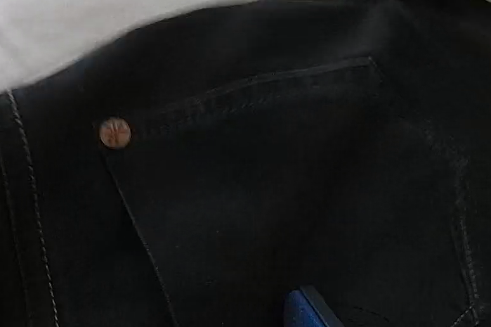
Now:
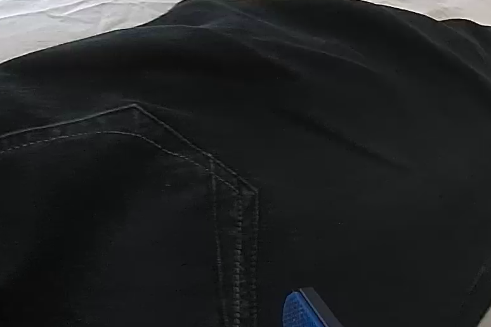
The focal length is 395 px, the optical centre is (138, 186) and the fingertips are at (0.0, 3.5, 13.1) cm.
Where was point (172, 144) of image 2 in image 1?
[401, 109]
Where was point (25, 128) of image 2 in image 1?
[273, 75]
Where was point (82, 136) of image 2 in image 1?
[331, 92]
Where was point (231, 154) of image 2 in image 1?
[448, 122]
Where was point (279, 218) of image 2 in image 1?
[486, 194]
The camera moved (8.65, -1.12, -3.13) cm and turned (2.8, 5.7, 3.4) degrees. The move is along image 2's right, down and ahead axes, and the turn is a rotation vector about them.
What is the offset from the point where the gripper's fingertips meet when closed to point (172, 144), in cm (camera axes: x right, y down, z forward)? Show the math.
In image 1: (401, 109)
Lens distortion: too large to triangulate
Depth by eye ≈ 17.7 cm
Right of the camera = (x - centre x) · depth / focal length = (172 - 138) · 17.7 / 395 = 1.5 cm
Down from the camera = (y - centre y) · depth / focal length = (144 - 186) · 17.7 / 395 = -1.9 cm
From the fingertips = (right, down, depth) - fingertips = (1.5, -1.9, 17.7) - (0.0, 3.5, 13.1) = (1.5, -5.4, 4.6) cm
Between the fingers? no
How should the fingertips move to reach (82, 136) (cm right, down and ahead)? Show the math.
In image 1: (331, 92)
Lens distortion: too large to triangulate
Depth by eye ≈ 16.8 cm
Right of the camera = (x - centre x) · depth / focal length = (82 - 138) · 16.8 / 395 = -2.4 cm
Down from the camera = (y - centre y) · depth / focal length = (136 - 186) · 16.8 / 395 = -2.1 cm
From the fingertips = (right, down, depth) - fingertips = (-2.4, -2.1, 16.8) - (0.0, 3.5, 13.1) = (-2.4, -5.6, 3.7) cm
Between the fingers? no
